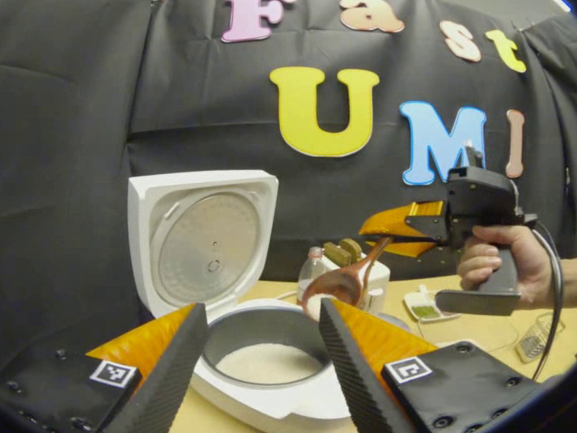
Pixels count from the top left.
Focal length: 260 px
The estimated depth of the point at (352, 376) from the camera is 3.3 in.
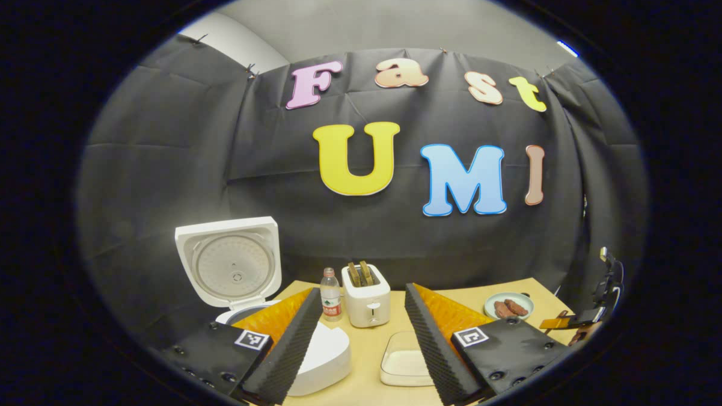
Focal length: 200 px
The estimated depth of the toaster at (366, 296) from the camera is 20.0 in.
